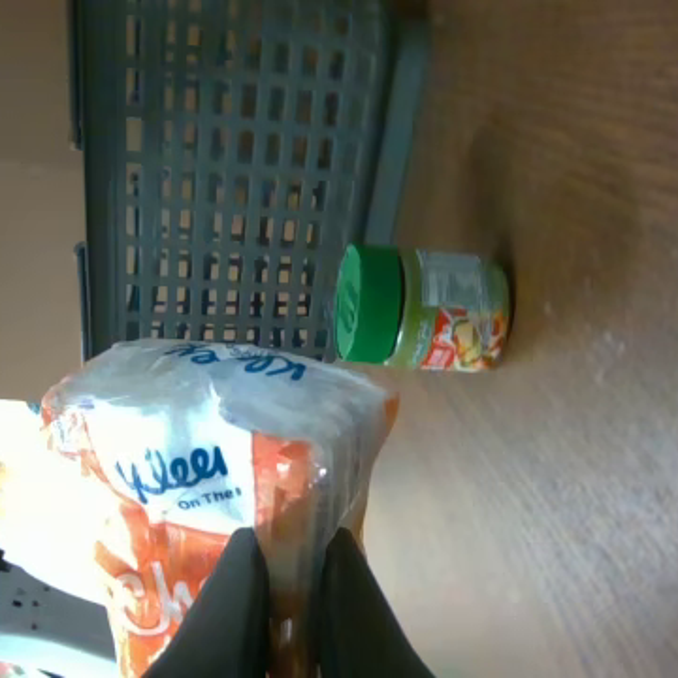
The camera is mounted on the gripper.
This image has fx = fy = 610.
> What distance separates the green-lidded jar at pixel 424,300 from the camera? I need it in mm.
Somewhere near 314 mm.
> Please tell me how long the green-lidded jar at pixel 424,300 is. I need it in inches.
It's about 3.7 in long.
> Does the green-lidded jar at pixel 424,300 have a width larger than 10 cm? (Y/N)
N
